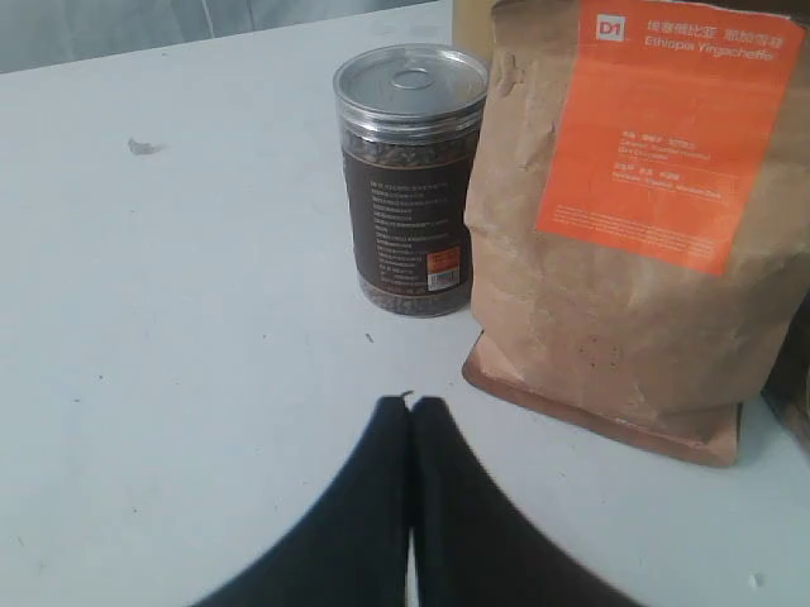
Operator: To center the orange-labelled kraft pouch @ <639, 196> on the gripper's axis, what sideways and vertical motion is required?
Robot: right: 7.9 centimeters and up: 2.2 centimeters
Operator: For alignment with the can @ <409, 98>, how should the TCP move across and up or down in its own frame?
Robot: right: 0.1 centimeters and up: 4.9 centimeters
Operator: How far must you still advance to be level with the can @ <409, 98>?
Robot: 18.2 centimeters
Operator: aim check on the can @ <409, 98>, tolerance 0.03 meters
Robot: no
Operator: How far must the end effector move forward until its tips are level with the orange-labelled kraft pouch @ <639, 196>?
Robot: 10.9 centimeters
